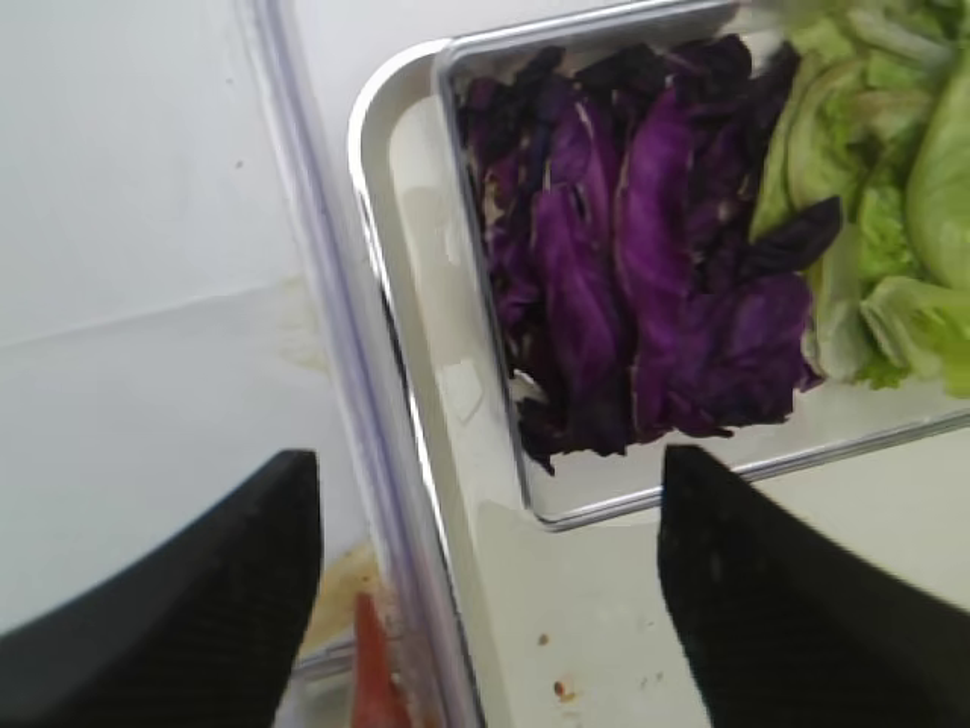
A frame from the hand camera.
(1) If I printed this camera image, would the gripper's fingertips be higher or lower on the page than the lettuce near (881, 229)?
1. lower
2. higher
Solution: 1
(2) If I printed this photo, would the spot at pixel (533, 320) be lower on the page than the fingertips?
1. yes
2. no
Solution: 2
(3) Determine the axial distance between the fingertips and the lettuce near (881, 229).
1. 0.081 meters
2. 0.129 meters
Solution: 2
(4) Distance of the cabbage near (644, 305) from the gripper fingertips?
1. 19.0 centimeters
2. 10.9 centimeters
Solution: 2
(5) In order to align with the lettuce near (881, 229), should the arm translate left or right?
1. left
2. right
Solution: 2
